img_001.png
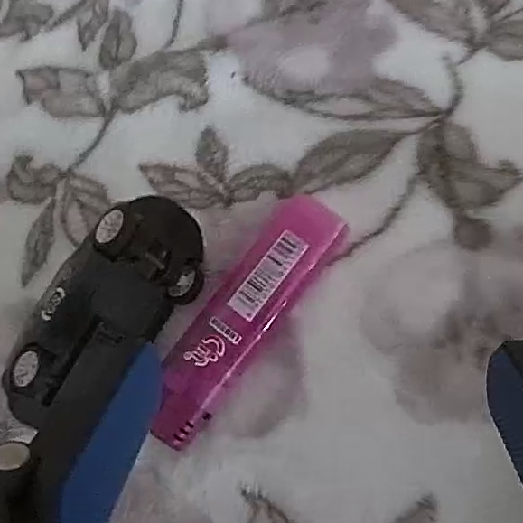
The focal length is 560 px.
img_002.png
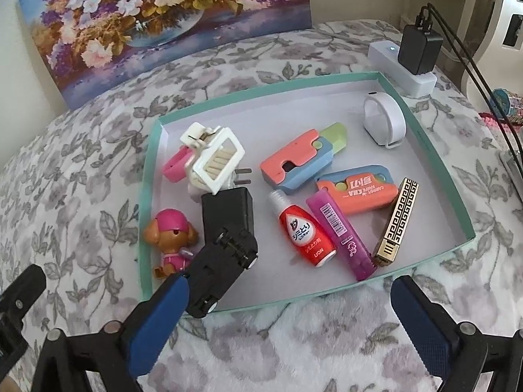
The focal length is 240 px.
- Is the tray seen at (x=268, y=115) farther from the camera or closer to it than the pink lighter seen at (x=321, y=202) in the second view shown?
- farther
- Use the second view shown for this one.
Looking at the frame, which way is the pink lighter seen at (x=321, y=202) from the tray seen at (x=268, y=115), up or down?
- down
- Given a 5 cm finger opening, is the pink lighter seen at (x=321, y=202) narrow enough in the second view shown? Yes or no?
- yes
